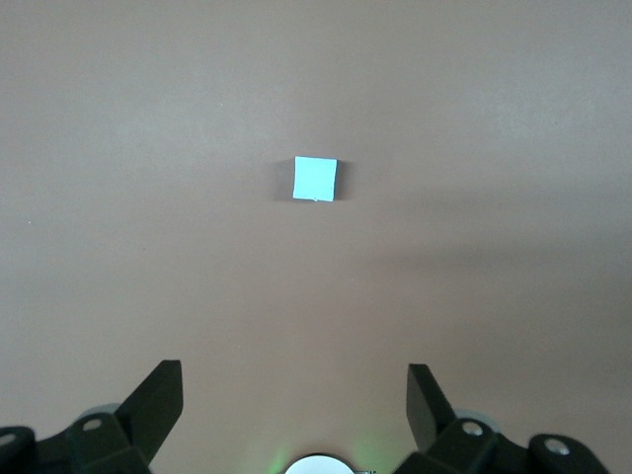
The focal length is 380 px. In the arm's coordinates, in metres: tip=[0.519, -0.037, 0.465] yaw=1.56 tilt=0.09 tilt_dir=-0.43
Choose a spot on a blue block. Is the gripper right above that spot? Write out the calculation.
Blue block: pixel (316, 179)
Where the gripper would land: (323, 230)
Offset right in the picture ≈ -0.008 m
Offset up in the picture ≈ 0.083 m
Picture right, in the arm's axes = (cos(yaw), sin(yaw)) = (cos(1.56), sin(1.56)) = (0.011, 1.000)
Picture up, in the arm's axes = (-sin(yaw), cos(yaw)) = (-1.000, 0.011)
Move = offset right * picture right + offset up * picture up = -0.008 * (0.011, 1.000) + 0.083 * (-1.000, 0.011) = (-0.083, -0.007) m
Target = tip + move = (0.519, -0.037) + (-0.083, -0.007) = (0.436, -0.044) m
Length of the move = sqrt((-0.083)^2 + (-0.007)^2) = 0.083 m
Lined up (within 0.02 m)? 0.083 >= 0.02, so no
